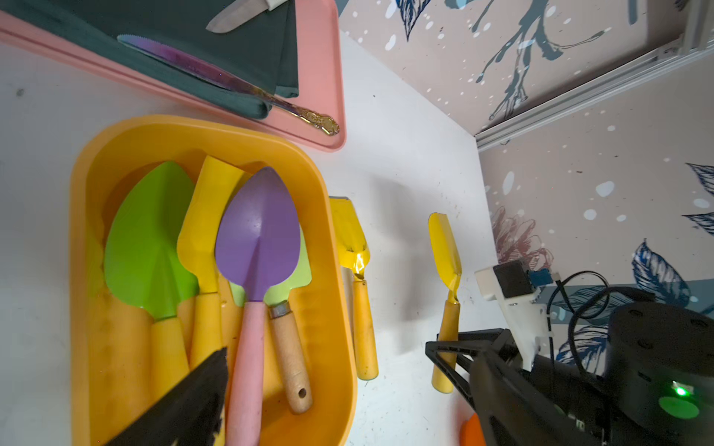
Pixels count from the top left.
Question: If a tool sweeps the purple shovel at <258, 235> rightward in the camera image, does the purple shovel at <258, 235> get closer to the green shovel at <150, 239>?
Answer: no

Question: Someone named the side of the green shovel at <150, 239> that the purple shovel at <258, 235> is on and got it right. Which side did they name, left or right?
Answer: right

